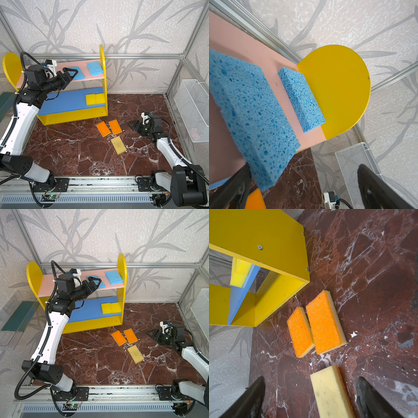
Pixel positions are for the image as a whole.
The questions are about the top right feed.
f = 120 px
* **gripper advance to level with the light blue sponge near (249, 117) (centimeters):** 2.1
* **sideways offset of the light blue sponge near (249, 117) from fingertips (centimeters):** 4.4 left
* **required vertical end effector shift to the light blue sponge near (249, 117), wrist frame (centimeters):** 3.5 up
